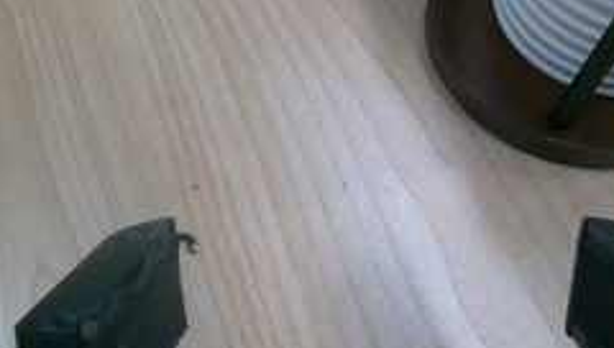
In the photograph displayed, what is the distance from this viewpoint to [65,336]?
64mm

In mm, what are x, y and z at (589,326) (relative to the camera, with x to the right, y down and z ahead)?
(47, 25, 89)

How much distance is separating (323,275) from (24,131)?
113mm

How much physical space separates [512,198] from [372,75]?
0.207 feet

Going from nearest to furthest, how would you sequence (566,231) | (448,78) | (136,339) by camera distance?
(136,339)
(566,231)
(448,78)

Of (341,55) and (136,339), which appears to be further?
(341,55)

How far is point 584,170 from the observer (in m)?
0.172

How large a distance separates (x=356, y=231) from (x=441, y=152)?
0.039 metres

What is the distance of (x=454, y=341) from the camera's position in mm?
150

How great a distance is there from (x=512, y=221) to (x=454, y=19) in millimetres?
71

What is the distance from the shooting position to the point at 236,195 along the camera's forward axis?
175 millimetres

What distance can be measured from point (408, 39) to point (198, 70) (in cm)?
7.4

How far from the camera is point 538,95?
6.79 inches

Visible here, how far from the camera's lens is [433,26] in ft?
0.622

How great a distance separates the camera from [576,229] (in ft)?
0.534

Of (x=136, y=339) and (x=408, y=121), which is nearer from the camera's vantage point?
(x=136, y=339)

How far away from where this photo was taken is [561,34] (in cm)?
16.2

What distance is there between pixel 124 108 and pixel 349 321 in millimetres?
105

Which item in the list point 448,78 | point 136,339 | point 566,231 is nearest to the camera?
point 136,339

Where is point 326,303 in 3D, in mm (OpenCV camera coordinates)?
(6, 37, 157)

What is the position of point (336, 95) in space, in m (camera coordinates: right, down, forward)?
(0.010, -0.026, 0.190)

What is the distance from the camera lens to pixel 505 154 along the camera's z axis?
0.577 feet
